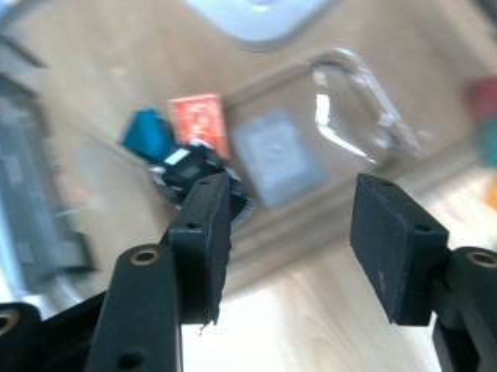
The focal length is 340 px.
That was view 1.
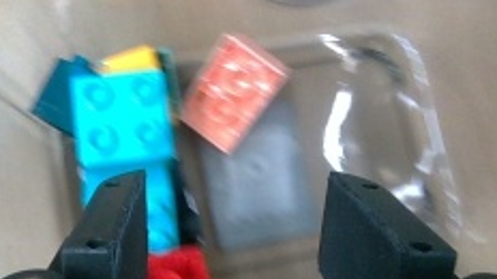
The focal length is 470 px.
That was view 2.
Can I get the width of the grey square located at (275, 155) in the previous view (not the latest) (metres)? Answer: 0.051m
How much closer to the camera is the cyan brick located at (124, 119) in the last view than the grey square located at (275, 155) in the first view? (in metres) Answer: 0.079m
